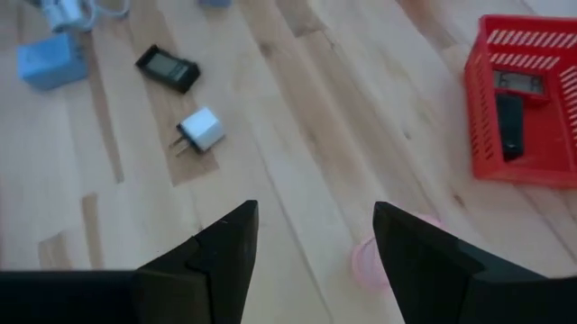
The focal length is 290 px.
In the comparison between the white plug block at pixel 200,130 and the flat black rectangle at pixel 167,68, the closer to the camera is the white plug block.
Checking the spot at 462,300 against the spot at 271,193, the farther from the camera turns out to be the spot at 271,193.
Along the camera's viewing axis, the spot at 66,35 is 12.7 inches out.
